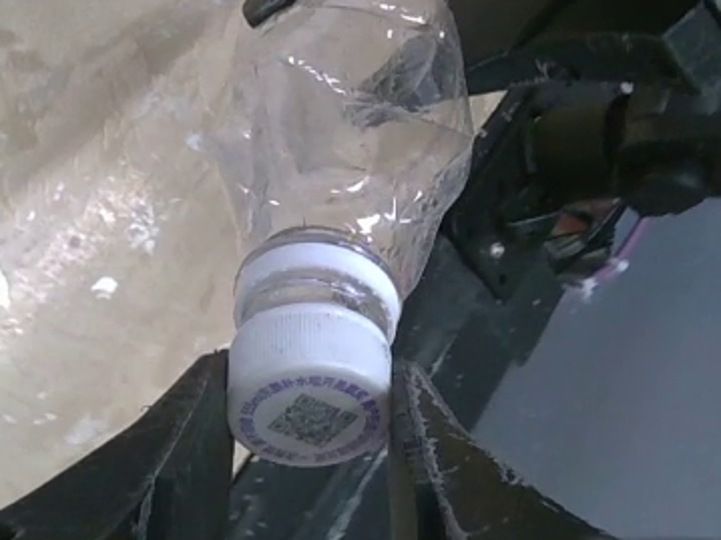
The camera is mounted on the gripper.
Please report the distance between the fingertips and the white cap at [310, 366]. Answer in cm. 2.7 centimetres
